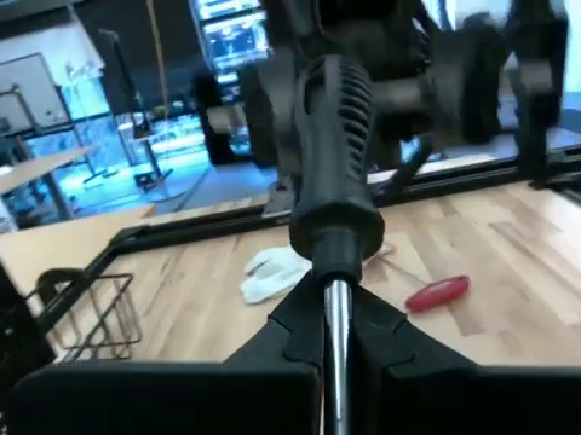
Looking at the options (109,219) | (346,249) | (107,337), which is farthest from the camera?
(109,219)

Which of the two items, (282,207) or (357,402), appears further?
(282,207)

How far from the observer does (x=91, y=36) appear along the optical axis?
3790 mm

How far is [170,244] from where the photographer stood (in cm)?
70.0

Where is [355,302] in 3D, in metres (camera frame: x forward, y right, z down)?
(0.082, 0.014, 0.018)

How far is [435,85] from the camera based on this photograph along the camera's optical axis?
182mm

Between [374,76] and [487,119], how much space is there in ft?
0.192

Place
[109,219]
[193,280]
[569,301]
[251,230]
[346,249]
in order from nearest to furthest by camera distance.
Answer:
1. [346,249]
2. [569,301]
3. [193,280]
4. [251,230]
5. [109,219]

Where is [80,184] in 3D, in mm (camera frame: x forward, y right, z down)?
(4280, -2310, -365)

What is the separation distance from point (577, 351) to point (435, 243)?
0.720 feet

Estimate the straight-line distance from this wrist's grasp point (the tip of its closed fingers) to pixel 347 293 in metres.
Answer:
0.023

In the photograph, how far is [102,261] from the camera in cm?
66.8

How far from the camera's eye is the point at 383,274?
473mm

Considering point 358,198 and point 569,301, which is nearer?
point 358,198

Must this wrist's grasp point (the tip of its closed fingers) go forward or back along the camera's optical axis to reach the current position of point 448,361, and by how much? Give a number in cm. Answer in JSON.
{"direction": "back", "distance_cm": 5.1}

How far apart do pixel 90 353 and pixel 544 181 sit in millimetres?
666

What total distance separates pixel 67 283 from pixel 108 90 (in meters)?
3.860

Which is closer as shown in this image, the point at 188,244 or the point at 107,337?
the point at 107,337

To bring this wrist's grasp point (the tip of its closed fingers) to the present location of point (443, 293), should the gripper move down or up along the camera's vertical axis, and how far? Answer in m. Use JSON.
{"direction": "down", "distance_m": 0.057}

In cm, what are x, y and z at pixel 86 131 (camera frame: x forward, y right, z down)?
(407.8, -213.6, -90.5)

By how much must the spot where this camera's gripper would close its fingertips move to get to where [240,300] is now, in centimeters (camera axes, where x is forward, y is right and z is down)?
(38.2, -7.3, 8.4)

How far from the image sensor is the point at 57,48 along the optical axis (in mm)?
3925

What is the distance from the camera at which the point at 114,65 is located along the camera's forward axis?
3.808 m

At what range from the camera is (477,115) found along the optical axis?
183 mm

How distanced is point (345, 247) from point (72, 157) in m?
3.857

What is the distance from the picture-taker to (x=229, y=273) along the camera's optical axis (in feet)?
1.838

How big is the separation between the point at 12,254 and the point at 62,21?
3.976m
